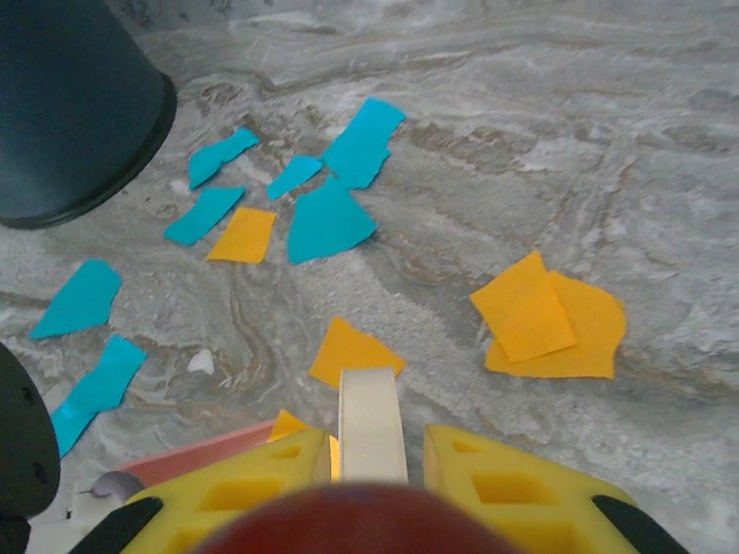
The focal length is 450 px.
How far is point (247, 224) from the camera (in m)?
0.366
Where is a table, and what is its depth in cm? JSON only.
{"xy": [601, 151], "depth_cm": 31.2}
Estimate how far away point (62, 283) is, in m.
0.391
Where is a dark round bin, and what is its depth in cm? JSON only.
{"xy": [69, 104], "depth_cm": 37.3}
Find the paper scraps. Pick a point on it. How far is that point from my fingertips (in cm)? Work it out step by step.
Where the fingertips would meet: pixel (376, 448), depth ≈ 9.3 cm
Paper scraps: pixel (329, 221), depth ≈ 34.2 cm
Forward = object depth - fingertip depth = 34.2 - 9.3 = 24.9 cm
Right of the fingertips ≈ -3.2 cm
Down from the fingertips ≈ -7.8 cm
Distance = √(forward² + right² + down²) = √(24.9² + (-3.2)² + (-7.8)²) = 26.3 cm
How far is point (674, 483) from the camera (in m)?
0.213
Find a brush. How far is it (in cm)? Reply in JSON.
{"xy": [370, 421], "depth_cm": 16.0}
